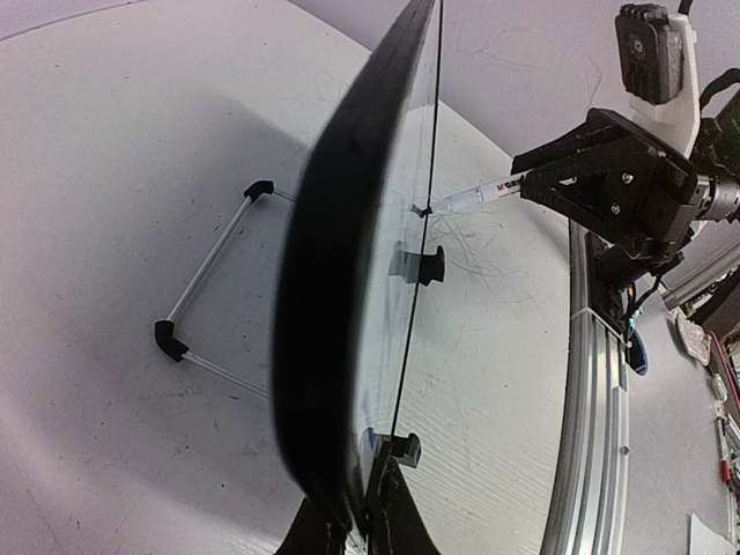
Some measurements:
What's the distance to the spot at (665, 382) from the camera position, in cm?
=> 48.2 centimeters.
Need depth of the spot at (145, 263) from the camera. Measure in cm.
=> I'd say 22.6 centimeters.
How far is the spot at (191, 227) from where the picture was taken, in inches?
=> Close to 10.1 inches.
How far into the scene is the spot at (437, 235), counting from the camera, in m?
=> Estimated at 0.390 meters.
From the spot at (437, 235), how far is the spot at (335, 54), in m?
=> I get 0.351 meters.
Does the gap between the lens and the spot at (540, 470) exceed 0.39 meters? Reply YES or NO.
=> NO
